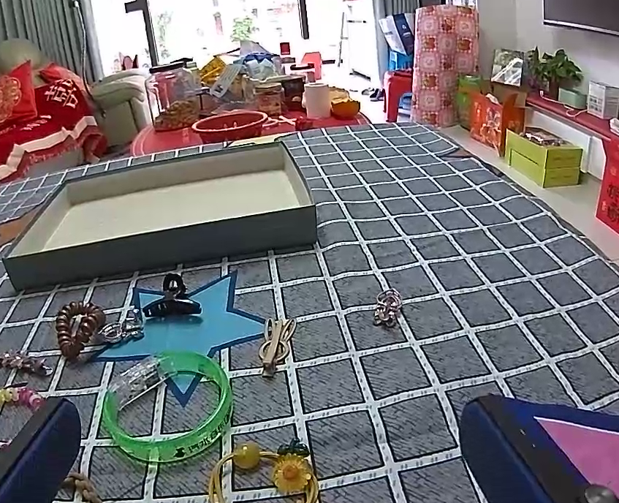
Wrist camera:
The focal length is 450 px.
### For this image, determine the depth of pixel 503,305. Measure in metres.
0.30

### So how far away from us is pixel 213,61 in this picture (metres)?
1.77

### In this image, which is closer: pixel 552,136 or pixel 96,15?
pixel 552,136

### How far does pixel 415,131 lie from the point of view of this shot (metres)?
0.68

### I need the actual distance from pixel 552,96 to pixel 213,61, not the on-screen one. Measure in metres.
1.79

